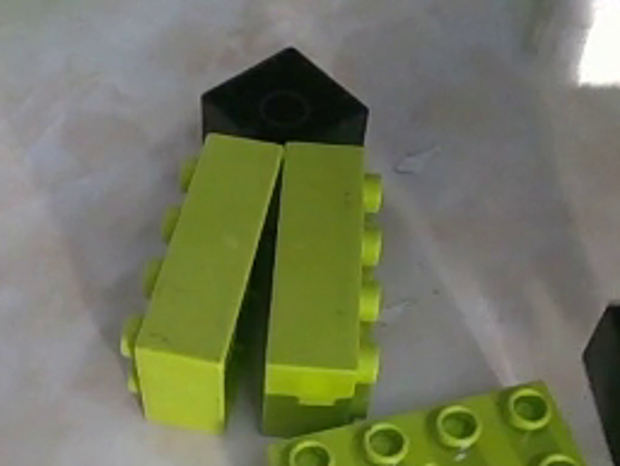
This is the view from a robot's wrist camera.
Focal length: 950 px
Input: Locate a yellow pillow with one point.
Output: No yellow pillow visible.
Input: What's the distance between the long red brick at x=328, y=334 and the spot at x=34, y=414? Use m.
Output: Not in view.
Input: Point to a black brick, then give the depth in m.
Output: x=283, y=100, 0.255 metres
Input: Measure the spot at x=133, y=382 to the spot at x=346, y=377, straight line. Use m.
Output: 0.050 metres.
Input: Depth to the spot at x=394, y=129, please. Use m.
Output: 0.282 metres.
